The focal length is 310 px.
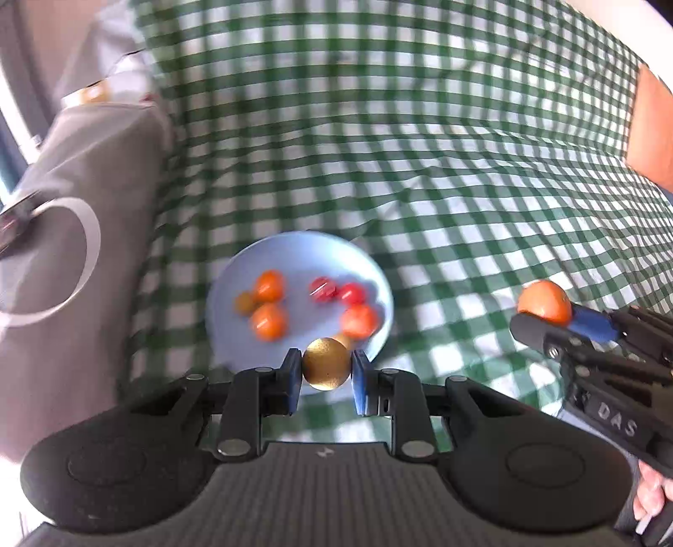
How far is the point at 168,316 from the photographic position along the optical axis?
323 millimetres

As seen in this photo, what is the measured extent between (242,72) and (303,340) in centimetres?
48.3

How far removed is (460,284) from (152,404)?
37.1cm

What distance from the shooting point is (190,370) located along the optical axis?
0.950ft

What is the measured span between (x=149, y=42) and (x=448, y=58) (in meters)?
0.58

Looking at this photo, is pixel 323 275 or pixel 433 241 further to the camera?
pixel 433 241

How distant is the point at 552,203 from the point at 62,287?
73.1 centimetres

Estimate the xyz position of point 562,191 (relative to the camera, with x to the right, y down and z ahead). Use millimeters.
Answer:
(487, -186, 499)

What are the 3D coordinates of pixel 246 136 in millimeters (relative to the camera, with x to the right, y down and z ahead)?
(-153, -270, 526)

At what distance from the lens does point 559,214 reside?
0.46 meters

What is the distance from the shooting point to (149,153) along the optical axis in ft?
1.24

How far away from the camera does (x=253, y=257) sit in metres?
0.36

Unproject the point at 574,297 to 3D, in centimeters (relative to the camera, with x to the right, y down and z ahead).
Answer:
(36.0, 2.4, 35.5)

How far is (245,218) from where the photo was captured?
416 millimetres

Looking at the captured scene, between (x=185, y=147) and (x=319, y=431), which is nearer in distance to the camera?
(x=319, y=431)

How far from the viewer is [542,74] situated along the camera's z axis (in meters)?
0.51

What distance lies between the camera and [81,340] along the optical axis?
8.03 inches

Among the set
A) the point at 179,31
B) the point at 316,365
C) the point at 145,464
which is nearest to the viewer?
the point at 145,464

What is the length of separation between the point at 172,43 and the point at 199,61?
7.2cm

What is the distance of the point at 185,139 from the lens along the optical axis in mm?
506

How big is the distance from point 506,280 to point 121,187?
0.51 m

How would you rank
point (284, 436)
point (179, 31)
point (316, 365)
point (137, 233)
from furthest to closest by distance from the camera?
1. point (179, 31)
2. point (137, 233)
3. point (284, 436)
4. point (316, 365)

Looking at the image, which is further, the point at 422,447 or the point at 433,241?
the point at 433,241
